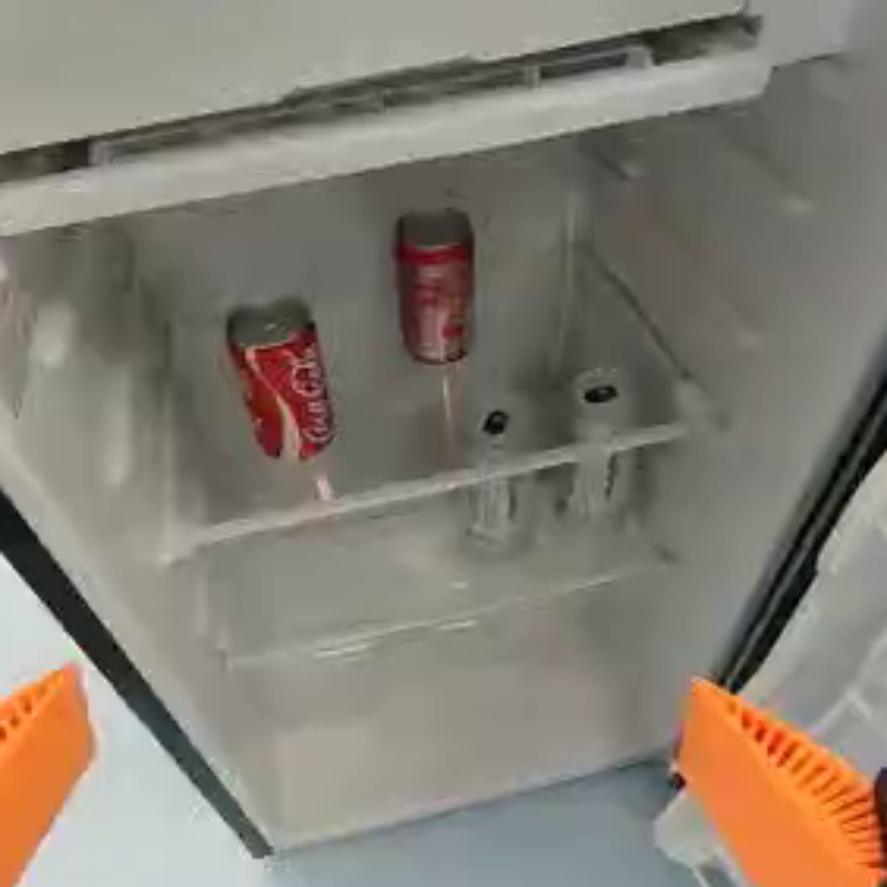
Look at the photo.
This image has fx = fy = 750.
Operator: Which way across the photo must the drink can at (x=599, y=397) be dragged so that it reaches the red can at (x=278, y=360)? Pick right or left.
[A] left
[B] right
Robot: A
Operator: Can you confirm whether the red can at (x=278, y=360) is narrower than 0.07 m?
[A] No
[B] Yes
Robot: B
